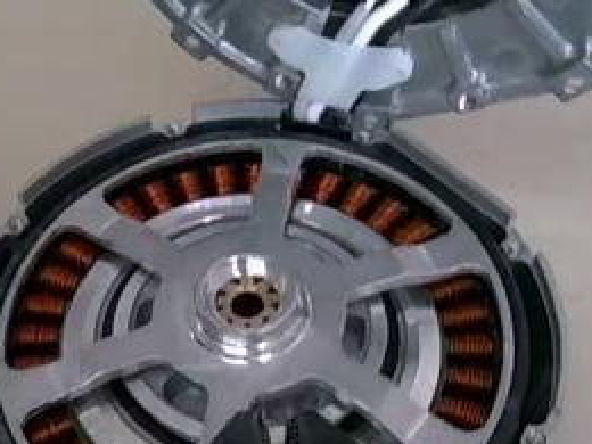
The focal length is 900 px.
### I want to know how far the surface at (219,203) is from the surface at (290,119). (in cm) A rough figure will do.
2

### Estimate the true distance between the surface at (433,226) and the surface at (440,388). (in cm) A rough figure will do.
3

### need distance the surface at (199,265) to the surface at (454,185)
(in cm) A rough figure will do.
4

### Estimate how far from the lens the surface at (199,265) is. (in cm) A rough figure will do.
13

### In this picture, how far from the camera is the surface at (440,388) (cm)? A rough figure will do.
13

